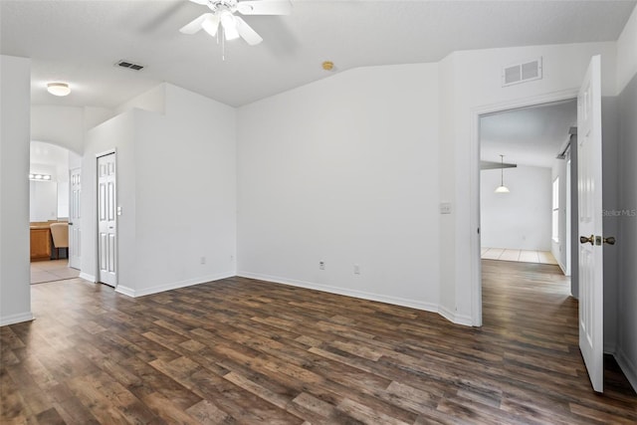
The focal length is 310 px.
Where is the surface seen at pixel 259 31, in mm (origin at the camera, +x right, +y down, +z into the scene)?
(-600, -1835, 3148)

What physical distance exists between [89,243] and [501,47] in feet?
21.5

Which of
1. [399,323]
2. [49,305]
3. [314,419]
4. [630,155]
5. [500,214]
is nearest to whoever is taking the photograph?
[314,419]

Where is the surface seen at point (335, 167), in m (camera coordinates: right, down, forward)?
(0.24, -0.63, 4.37)

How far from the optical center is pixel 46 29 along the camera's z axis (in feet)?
9.91

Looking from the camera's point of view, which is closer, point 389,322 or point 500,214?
point 389,322

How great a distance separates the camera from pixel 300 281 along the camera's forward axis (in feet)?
15.6

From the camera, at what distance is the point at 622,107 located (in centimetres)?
242

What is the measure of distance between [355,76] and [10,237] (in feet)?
14.6

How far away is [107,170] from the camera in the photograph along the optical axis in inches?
194

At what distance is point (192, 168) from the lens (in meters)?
5.02

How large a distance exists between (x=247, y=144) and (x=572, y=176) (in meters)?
5.04

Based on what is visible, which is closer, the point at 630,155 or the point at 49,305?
the point at 630,155

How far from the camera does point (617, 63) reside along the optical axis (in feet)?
8.48

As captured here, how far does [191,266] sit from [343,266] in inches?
97.7

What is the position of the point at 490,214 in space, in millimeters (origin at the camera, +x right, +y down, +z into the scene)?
(5803, 67, 10508)

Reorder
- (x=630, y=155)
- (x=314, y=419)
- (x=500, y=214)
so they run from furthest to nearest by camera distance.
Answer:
(x=500, y=214)
(x=630, y=155)
(x=314, y=419)

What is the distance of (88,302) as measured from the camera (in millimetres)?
4043

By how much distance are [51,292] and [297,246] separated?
12.0 feet

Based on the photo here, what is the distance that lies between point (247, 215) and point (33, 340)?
10.4 feet

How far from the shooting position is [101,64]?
12.7 feet

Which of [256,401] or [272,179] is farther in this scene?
[272,179]

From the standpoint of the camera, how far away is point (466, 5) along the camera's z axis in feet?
8.14
